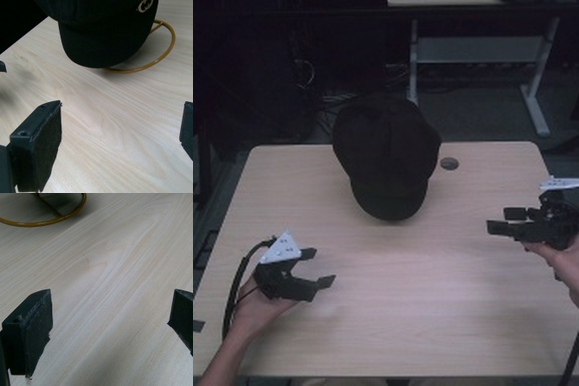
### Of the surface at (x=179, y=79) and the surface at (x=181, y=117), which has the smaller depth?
surface at (x=181, y=117)

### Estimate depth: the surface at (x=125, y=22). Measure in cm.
24.0

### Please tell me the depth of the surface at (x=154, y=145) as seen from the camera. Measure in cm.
23.8

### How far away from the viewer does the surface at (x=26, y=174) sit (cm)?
7.0

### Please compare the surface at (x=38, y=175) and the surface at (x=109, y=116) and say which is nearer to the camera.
surface at (x=38, y=175)

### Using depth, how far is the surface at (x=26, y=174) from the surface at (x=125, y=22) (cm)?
22.0

